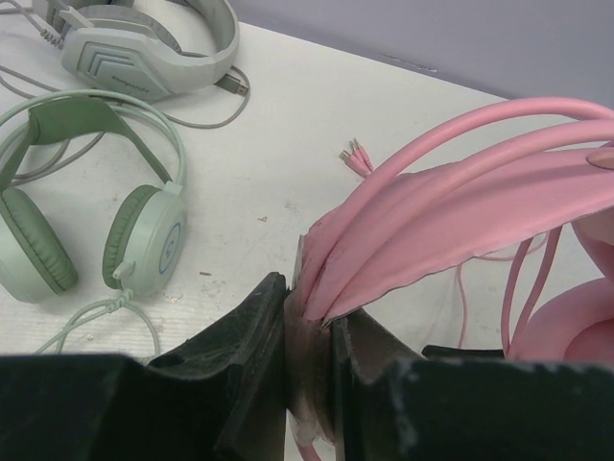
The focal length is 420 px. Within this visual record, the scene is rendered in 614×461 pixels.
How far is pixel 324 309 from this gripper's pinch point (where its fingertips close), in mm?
44

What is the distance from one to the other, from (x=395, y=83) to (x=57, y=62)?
441 millimetres

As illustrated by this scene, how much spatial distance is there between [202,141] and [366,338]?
45.5 cm

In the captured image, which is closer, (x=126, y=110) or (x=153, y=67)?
(x=153, y=67)

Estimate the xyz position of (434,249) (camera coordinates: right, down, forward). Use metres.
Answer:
(0.031, 0.005, 0.100)

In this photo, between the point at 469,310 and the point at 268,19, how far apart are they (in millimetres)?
481

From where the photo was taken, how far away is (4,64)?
462 millimetres

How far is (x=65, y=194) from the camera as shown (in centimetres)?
43.9

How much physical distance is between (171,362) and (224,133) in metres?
0.467

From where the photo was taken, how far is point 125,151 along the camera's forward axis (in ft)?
1.545

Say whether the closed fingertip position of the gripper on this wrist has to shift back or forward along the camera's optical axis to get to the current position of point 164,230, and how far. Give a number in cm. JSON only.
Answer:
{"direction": "forward", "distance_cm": 21.5}

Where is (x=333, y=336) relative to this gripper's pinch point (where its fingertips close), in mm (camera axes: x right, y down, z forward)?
(5, 5, -58)

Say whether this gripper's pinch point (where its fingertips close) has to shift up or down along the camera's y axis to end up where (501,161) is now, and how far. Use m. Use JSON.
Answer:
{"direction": "up", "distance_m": 0.036}

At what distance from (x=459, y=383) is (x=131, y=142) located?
1.651ft

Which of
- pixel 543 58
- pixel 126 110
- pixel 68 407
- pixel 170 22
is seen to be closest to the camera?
pixel 68 407

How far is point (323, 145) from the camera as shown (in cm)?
54.8

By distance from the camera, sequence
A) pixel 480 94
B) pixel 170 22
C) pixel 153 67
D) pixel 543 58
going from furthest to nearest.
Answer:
pixel 480 94 > pixel 543 58 > pixel 170 22 > pixel 153 67

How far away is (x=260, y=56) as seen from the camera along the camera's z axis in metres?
0.563

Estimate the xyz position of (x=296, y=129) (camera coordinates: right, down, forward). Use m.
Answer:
(-0.012, -0.132, 0.544)

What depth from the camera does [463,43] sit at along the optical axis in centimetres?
59.3

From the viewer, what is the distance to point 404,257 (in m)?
0.101

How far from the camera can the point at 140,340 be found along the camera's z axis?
41.5 cm

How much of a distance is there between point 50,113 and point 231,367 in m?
0.448

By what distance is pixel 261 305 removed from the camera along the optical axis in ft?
0.356

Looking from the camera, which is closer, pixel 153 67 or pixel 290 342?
pixel 290 342

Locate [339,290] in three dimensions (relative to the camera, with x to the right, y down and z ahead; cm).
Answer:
(0.8, 1.5, 10.5)

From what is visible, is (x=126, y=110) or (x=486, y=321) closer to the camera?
(x=126, y=110)
